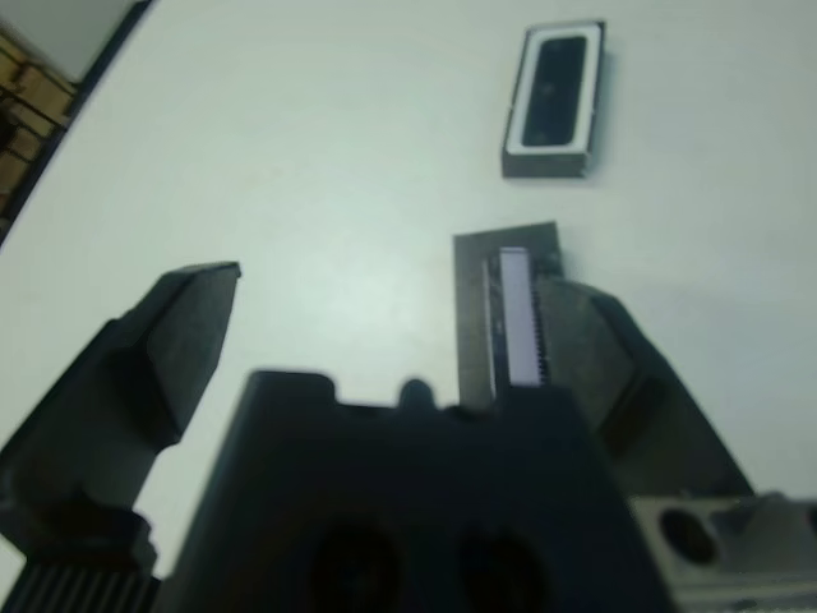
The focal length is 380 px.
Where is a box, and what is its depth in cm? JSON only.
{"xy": [517, 121], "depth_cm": 23.7}
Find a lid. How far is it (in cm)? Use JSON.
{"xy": [506, 302], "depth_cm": 19.3}
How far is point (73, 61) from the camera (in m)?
2.109
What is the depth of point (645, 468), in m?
0.070
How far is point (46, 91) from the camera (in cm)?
210.9
